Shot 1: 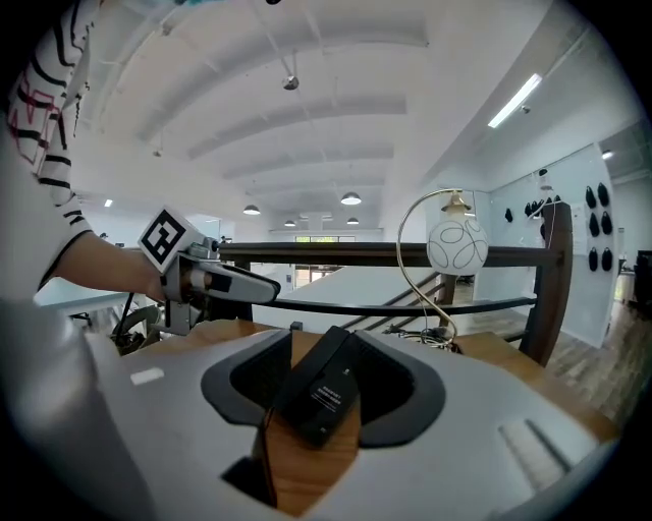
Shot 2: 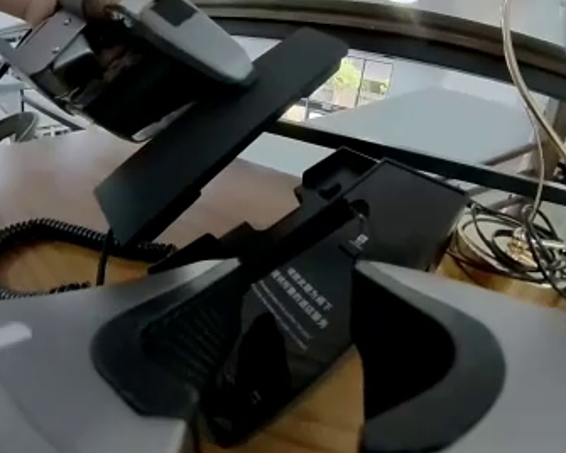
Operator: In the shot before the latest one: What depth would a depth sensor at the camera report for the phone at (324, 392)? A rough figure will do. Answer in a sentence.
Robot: Looking through the camera, the phone at (324, 392) is about 0.2 meters away.
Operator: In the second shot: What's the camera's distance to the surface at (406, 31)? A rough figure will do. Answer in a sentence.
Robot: The surface at (406, 31) sits 0.3 meters from the camera.
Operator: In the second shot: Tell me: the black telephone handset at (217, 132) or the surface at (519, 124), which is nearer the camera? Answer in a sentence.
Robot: The nearer to the camera, of the black telephone handset at (217, 132) and the surface at (519, 124), is the black telephone handset at (217, 132).
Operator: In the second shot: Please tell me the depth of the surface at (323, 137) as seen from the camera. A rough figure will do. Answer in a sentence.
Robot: The z-distance from the camera to the surface at (323, 137) is 0.4 meters.
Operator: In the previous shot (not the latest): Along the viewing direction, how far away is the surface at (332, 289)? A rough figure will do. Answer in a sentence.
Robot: The camera sees the surface at (332, 289) at a depth of 2.1 meters.
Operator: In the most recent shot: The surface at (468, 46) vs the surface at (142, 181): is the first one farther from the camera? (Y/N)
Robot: Y
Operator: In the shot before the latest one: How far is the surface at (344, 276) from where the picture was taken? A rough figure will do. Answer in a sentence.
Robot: Relative to the camera, the surface at (344, 276) sits at a depth of 2.1 meters.
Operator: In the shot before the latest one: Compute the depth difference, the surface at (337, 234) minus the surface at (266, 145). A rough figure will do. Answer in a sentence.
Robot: The depth of the surface at (337, 234) exceeds that of the surface at (266, 145) by 3.8 meters.
